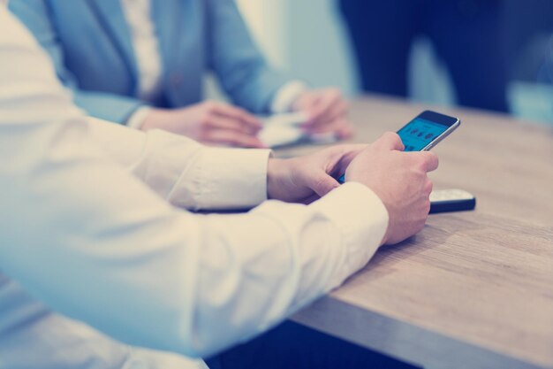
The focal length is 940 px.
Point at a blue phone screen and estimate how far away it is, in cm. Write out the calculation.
Pixel: (417, 135)
Opposite edges: (338, 178), (443, 124)
Size in pixels = sqrt((443 - 338)^2 + (178 - 124)^2) = 118 px
True size: about 13.3 cm
Depth = focal length * true size / size in pixels = 940 * 13.3 / 118 = 105.9 cm
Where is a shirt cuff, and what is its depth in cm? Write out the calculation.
Pixel: (355, 224)
Opposite edges: (352, 182), (357, 270)
Size in pixels = sqrt((357 - 352)^2 + (270 - 182)^2) = 88 px
True size: about 8.6 cm
Depth = focal length * true size / size in pixels = 940 * 8.6 / 88 = 91.9 cm
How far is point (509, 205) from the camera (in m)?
1.10
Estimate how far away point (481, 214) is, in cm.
106.4
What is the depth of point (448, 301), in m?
0.87
